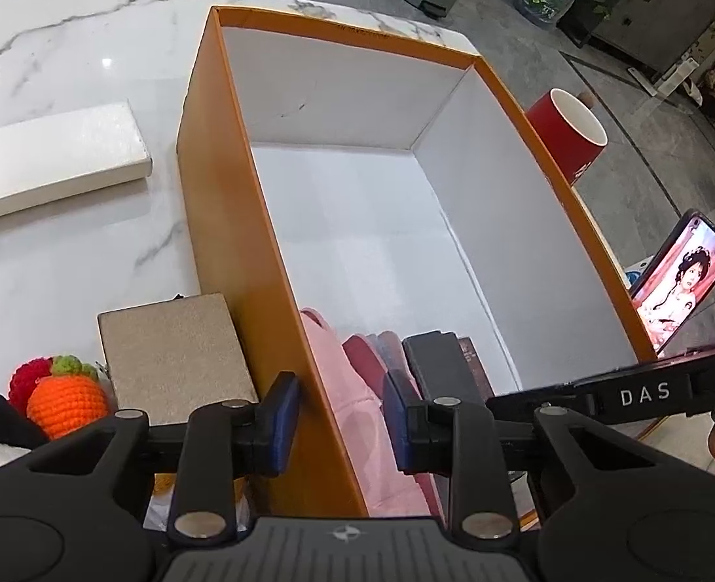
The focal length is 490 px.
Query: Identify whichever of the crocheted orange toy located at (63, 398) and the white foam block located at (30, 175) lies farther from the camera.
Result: The white foam block.
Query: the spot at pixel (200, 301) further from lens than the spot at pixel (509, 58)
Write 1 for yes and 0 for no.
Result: 0
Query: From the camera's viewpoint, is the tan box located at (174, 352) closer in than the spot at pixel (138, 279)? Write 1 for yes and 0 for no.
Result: 1
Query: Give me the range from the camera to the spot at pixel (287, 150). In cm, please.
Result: Roughly 36.5 centimetres.
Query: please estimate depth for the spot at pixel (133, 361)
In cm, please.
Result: Roughly 18.3 centimetres.
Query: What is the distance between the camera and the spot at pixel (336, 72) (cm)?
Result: Roughly 31.7 centimetres.
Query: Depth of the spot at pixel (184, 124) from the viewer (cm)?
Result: Roughly 29.8 centimetres.
